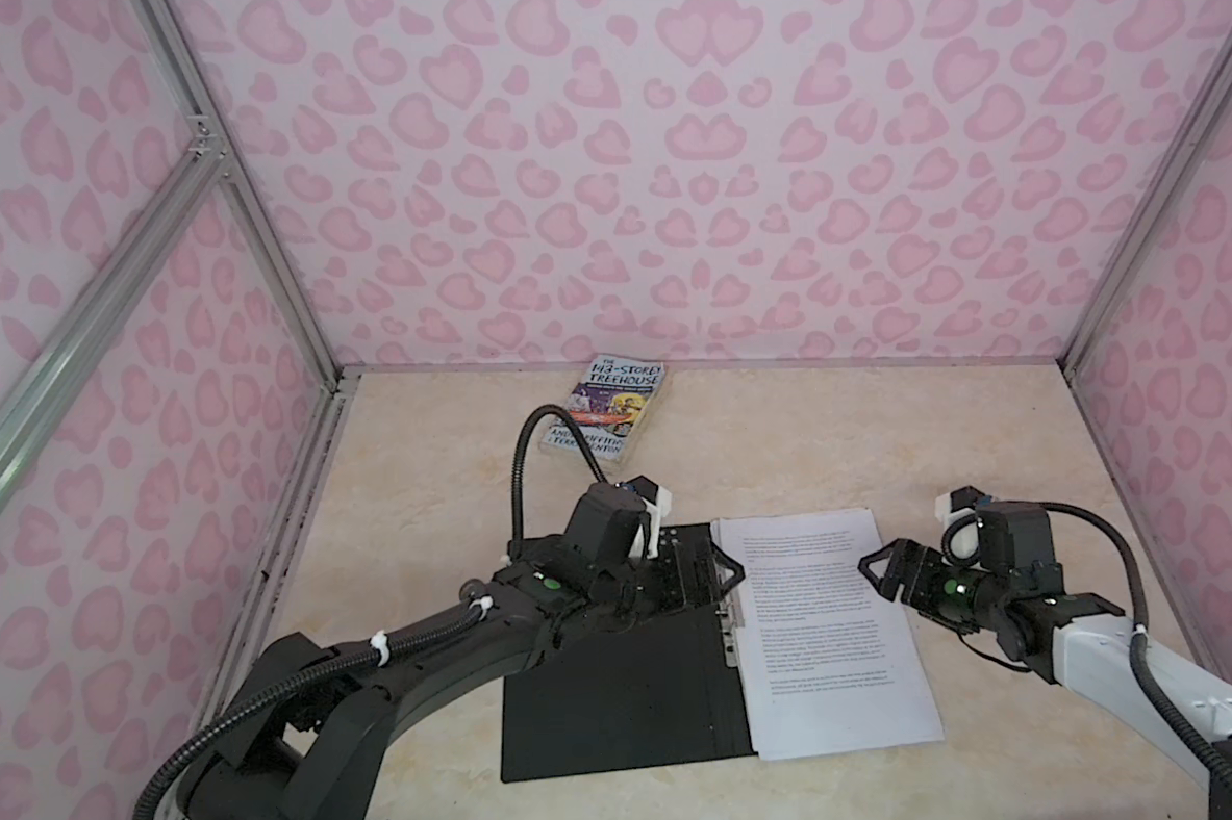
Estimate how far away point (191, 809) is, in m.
0.456
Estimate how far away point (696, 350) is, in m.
1.251
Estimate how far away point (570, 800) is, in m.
0.832
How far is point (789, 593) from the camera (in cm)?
97.8
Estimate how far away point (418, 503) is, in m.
1.051
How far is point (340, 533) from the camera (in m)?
1.049
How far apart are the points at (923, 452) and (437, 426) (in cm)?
72.1
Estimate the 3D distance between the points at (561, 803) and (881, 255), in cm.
83.1
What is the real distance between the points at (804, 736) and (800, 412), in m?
0.509
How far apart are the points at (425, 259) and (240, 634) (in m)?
0.558
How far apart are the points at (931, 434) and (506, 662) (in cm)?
77.7
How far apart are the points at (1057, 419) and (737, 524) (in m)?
0.535
